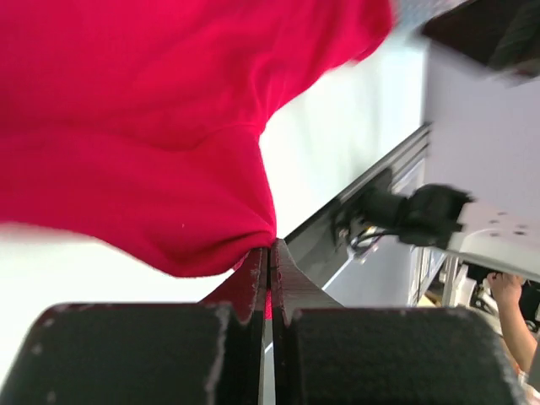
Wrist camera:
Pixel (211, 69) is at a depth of 27.2 centimetres.
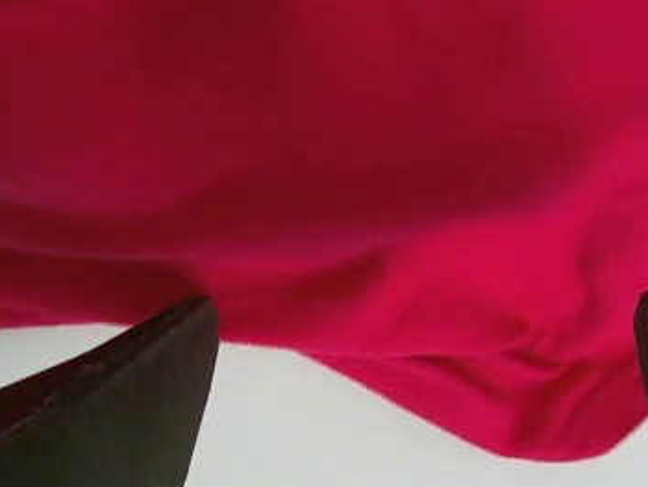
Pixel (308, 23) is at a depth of 13.9 centimetres.
